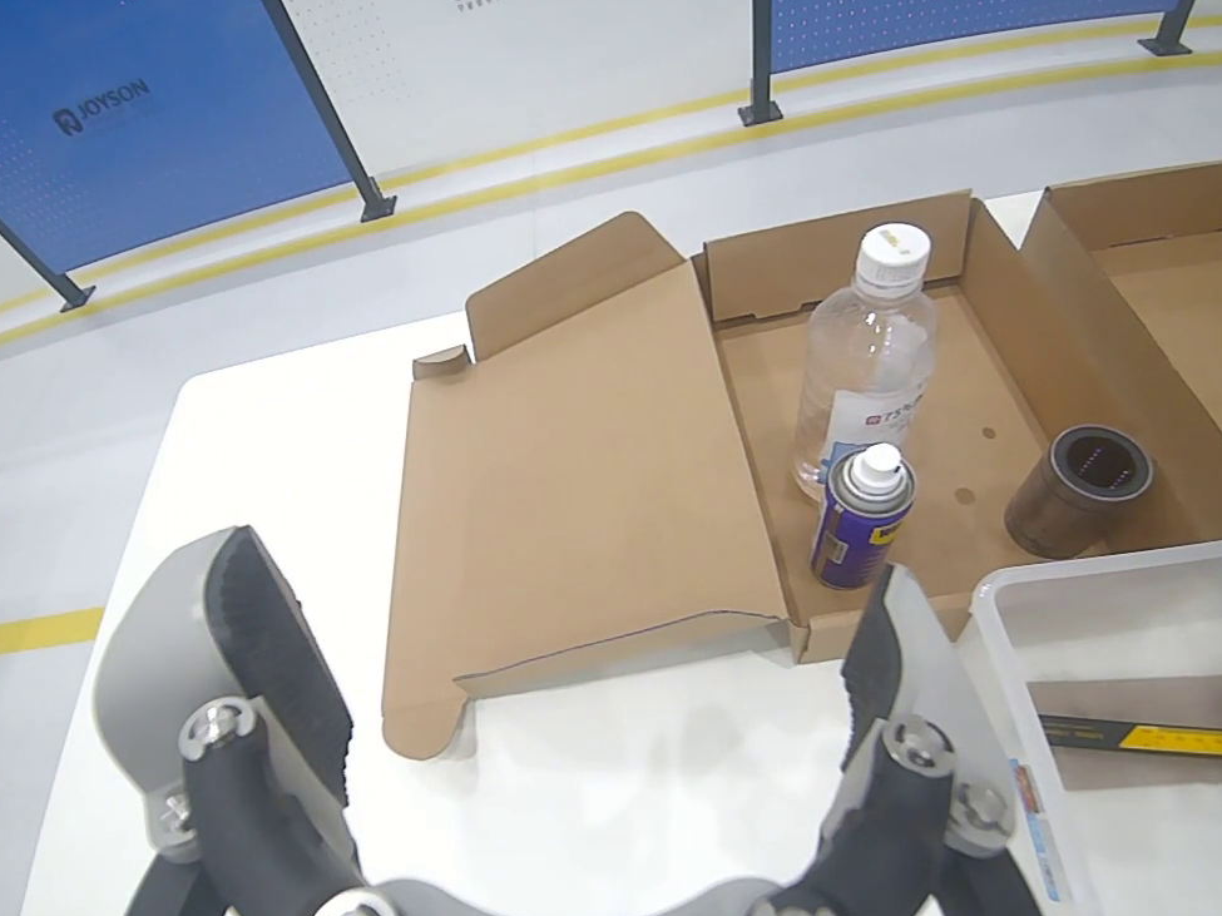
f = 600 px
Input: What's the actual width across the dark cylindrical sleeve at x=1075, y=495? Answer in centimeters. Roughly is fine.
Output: 5 cm.
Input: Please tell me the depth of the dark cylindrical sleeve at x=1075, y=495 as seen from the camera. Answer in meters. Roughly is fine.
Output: 0.31 m.
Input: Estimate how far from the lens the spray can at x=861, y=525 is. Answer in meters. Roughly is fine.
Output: 0.32 m.
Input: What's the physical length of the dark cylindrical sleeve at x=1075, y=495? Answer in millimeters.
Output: 83 mm.
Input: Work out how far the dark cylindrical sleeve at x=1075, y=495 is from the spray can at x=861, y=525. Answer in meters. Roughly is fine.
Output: 0.12 m.
